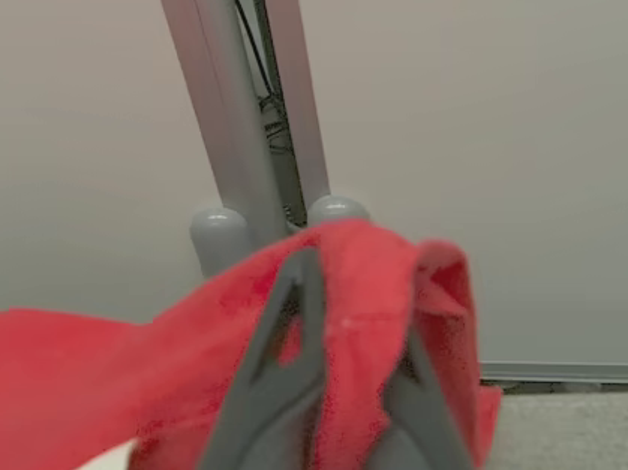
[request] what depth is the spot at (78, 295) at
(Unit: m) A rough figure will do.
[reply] roughly 0.52 m
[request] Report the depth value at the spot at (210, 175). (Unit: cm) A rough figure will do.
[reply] roughly 45 cm
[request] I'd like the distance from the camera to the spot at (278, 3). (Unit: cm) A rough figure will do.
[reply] roughly 38 cm
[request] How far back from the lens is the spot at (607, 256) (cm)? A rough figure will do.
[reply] roughly 45 cm
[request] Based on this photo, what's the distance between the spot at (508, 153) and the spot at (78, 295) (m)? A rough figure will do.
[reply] roughly 0.31 m
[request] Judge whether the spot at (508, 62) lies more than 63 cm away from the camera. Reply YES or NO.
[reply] NO
